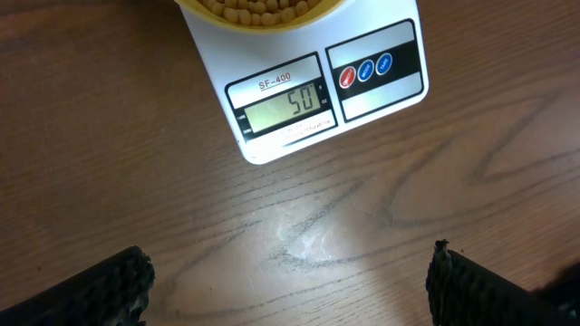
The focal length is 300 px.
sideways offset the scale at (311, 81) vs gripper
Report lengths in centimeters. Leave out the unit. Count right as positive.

1.4

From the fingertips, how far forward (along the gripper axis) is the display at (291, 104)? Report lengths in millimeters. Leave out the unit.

134

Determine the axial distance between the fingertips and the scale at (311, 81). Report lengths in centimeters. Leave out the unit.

13.8

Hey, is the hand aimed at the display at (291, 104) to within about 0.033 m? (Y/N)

Y

